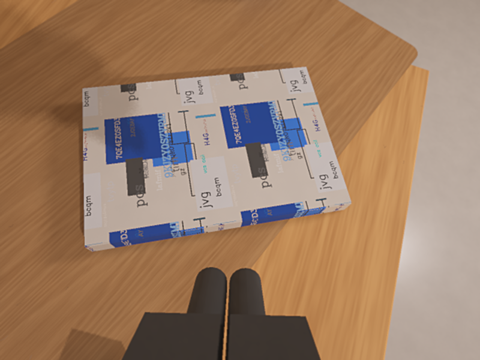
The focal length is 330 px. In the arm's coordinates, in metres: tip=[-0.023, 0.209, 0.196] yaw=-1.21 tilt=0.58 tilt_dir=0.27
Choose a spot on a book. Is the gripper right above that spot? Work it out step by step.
Book: pixel (205, 156)
Spot straight below the gripper: (220, 302)
Gap right in the picture ≈ -0.019 m
Gap up in the picture ≈ 0.118 m
Picture right, in the arm's axes = (cos(yaw), sin(yaw)) = (cos(-1.21), sin(-1.21)) = (0.353, -0.936)
Picture up, in the arm's axes = (-sin(yaw), cos(yaw)) = (0.936, 0.353)
Move = gap right · picture right + gap up · picture up = -0.019 · (0.353, -0.936) + 0.118 · (0.936, 0.353) = (0.104, 0.059) m
New position = tip + move = (-0.023, 0.209) + (0.104, 0.059) = (0.081, 0.268) m
Distance to move = √(0.104² + 0.059²) = 0.120 m
Lined up (within 0.02 m)? 0.120 ≥ 0.02, so no
